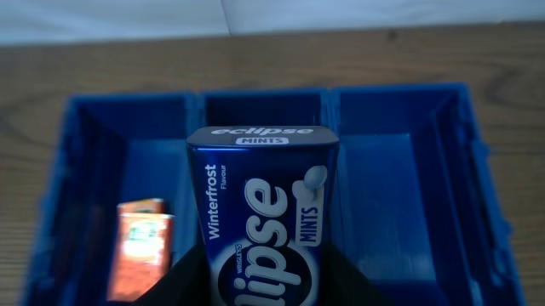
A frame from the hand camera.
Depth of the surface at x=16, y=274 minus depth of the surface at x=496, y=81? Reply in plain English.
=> Looks like -0.046 m.
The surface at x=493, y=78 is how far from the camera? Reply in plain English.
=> The depth is 0.300 m.
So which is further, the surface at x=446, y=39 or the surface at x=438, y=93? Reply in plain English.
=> The surface at x=446, y=39 is the more distant one.
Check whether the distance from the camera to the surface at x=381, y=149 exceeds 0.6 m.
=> No.
